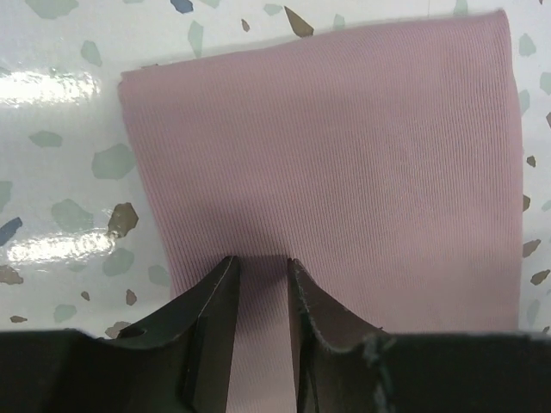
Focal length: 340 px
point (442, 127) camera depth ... 18.8 centimetres.
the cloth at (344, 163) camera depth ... 17.7 centimetres.
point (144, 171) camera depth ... 15.2 centimetres.
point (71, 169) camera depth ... 14.4 centimetres.
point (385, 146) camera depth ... 18.1 centimetres.
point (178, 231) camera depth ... 16.2 centimetres.
